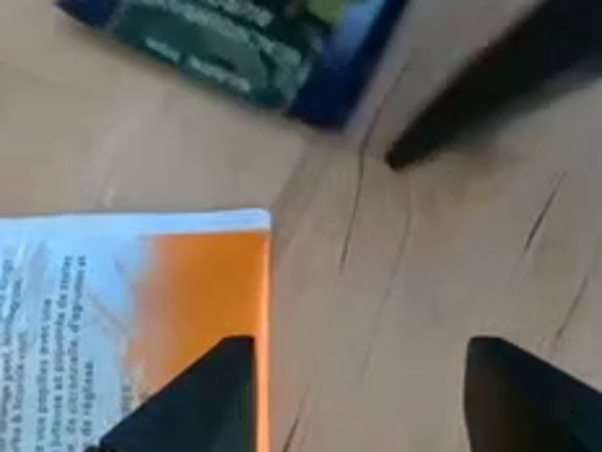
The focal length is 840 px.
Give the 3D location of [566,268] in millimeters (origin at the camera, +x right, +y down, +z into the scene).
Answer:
(51, 8, 162)

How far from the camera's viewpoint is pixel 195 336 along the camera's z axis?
0.508 feet

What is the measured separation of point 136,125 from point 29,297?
1.59 inches

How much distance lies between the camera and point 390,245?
0.164 meters

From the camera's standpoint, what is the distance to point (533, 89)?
139 mm

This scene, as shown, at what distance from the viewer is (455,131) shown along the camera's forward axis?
0.152 meters

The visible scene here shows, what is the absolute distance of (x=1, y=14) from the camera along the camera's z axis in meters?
0.179

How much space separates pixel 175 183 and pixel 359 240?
3.8 cm

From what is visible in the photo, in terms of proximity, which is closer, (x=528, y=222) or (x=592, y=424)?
(x=592, y=424)

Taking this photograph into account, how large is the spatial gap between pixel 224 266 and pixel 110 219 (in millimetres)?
24

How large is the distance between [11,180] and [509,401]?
11.5cm

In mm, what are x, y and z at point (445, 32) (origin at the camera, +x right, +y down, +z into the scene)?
(31, -41, 179)

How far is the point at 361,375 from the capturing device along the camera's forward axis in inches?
6.11

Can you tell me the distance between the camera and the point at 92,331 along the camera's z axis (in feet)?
0.508

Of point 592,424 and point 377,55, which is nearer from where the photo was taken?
point 592,424

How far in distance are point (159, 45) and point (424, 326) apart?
0.079 meters

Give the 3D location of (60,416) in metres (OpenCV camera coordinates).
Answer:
(-0.043, 0.034, 0.149)

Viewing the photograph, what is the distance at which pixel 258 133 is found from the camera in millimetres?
171

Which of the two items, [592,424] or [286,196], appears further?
[286,196]

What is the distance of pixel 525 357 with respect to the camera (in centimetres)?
9.8

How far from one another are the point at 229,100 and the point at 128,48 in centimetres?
2.5
